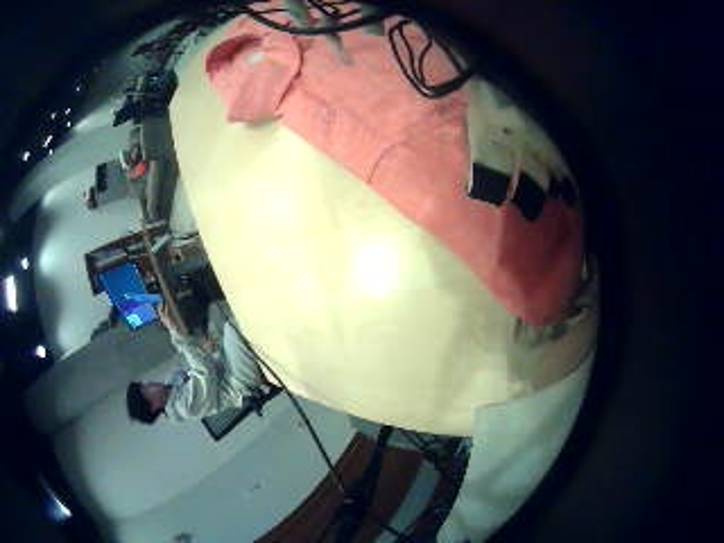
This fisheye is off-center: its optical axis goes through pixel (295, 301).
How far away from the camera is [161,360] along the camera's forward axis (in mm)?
1699

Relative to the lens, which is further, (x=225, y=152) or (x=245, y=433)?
(x=245, y=433)

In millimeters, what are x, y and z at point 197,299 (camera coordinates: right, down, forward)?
(-1089, -14, 1722)

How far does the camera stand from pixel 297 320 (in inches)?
7.42

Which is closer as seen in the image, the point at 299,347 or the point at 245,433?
the point at 299,347

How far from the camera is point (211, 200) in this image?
0.681 feet

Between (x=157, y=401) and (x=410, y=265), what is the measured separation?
114.7 centimetres

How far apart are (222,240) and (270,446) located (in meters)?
1.834

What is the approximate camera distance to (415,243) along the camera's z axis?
0.084 m

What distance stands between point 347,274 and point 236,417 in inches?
52.51

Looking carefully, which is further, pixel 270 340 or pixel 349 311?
pixel 270 340

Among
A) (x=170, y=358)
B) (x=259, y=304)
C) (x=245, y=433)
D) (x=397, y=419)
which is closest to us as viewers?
(x=397, y=419)

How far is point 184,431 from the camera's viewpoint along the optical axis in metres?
1.322

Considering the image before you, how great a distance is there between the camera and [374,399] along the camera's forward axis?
15.9cm

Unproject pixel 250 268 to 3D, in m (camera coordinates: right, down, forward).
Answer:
(-0.058, -0.042, 0.209)

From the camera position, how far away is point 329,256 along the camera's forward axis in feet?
0.422

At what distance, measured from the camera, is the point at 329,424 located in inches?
55.28

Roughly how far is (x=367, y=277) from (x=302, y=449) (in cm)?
174.7

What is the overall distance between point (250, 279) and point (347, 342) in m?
0.146

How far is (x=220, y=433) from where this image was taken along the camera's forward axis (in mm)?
957

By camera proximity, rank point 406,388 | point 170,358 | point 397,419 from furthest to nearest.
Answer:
point 170,358 > point 397,419 > point 406,388

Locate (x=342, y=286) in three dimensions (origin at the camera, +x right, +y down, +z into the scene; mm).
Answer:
(37, -12, 132)

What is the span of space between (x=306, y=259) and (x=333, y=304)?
0.046m
